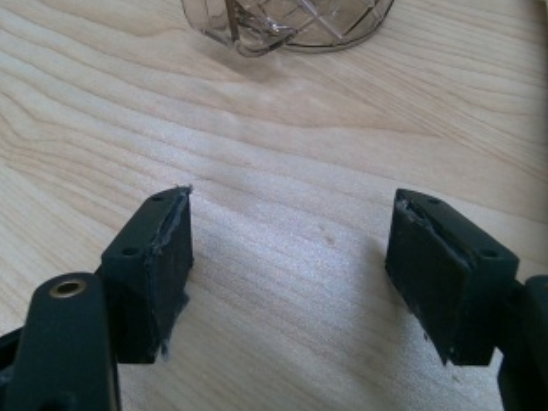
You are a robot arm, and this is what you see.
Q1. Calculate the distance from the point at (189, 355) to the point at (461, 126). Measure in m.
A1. 0.115

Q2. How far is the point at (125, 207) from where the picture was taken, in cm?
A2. 11.4

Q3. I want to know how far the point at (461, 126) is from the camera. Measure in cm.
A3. 13.4

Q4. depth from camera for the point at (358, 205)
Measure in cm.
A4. 11.7

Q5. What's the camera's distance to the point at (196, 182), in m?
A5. 0.119

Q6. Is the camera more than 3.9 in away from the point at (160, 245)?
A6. No.

